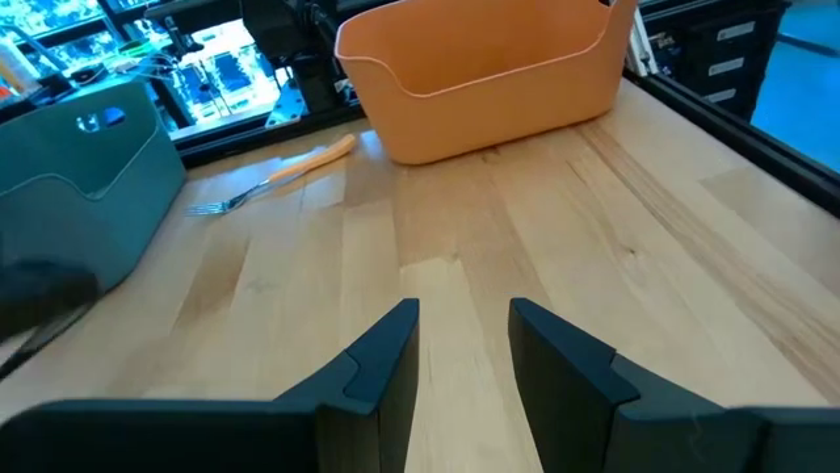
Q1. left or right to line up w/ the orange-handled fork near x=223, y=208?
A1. left

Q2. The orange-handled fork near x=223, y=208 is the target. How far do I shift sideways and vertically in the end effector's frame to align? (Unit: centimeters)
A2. left 22.9, down 6.8

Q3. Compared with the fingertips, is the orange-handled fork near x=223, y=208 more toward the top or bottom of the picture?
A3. top

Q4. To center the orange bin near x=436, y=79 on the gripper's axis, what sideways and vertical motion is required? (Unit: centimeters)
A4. right 0.3, up 6.4

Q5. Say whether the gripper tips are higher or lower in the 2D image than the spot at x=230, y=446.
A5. higher

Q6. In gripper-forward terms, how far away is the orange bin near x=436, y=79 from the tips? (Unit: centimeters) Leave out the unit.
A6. 44.5

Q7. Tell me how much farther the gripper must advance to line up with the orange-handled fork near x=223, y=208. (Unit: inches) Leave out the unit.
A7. 13.7

